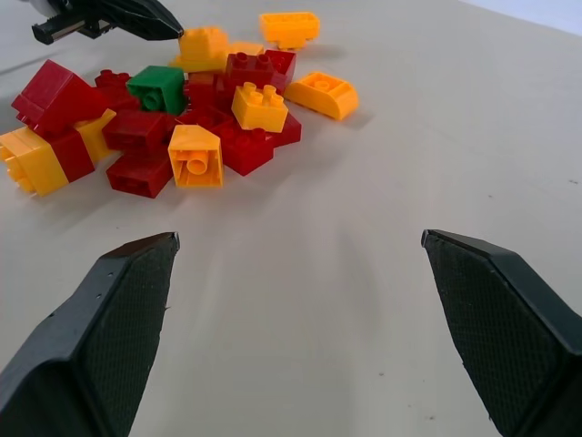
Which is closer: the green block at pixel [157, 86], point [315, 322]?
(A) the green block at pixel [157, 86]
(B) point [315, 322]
B
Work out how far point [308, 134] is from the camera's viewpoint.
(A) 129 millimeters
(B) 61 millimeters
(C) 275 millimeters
C
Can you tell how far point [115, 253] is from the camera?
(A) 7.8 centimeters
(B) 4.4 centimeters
A
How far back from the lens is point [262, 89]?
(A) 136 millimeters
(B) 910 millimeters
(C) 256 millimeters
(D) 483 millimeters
C
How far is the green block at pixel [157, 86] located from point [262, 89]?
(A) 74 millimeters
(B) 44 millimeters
A
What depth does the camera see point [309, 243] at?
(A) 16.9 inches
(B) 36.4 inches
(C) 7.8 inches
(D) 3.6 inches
C
